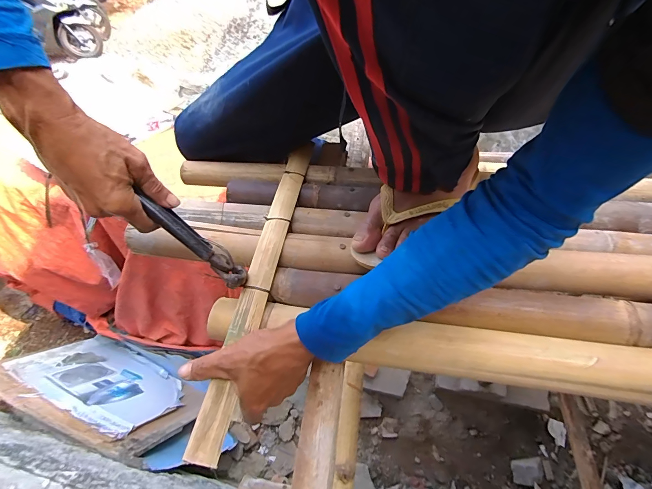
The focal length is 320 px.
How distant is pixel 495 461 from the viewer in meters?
1.727

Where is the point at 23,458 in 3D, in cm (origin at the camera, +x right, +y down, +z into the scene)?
(-93.7, 66.2, 104.0)

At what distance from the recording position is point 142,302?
151.3cm

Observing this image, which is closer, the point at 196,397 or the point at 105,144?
the point at 105,144

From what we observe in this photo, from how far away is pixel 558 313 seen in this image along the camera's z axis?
0.356m

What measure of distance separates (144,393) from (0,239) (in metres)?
0.987

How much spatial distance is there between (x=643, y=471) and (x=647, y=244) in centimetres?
213.5

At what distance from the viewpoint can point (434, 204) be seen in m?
0.403

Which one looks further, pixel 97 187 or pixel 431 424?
pixel 431 424

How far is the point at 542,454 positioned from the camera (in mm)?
1727

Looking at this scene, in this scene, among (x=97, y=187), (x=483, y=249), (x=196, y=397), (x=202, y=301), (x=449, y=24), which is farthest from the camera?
(x=196, y=397)

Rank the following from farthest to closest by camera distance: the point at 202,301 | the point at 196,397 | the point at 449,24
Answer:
1. the point at 196,397
2. the point at 202,301
3. the point at 449,24

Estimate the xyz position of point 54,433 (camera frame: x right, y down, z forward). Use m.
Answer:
(-1.295, 0.899, 1.596)

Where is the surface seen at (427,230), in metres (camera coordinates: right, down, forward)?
(0.093, -0.014, 0.294)

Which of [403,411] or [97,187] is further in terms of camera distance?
[403,411]

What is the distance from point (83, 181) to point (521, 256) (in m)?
0.387

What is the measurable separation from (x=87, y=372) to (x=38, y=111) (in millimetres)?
2091

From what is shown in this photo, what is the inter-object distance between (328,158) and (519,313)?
37.0 cm

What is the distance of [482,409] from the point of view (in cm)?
181.3

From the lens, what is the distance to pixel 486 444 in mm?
1764

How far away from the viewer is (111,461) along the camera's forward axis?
1285mm

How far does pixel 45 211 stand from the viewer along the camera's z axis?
4.395ft

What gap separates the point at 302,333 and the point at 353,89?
0.213 metres
